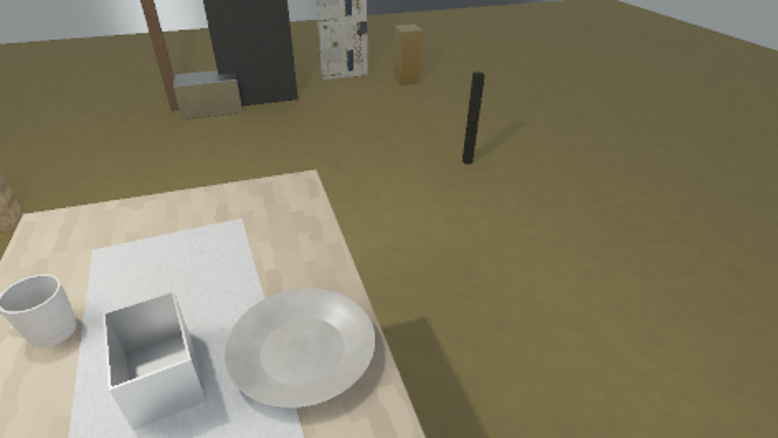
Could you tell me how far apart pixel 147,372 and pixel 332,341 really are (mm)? 258 mm
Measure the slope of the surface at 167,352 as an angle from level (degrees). 0 deg
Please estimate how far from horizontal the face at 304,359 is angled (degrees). 0 deg
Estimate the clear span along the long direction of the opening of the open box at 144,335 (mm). 126 mm
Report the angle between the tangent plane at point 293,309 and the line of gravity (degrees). 67 deg
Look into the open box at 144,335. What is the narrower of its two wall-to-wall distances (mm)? 85 mm
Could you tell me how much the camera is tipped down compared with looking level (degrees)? 36 deg
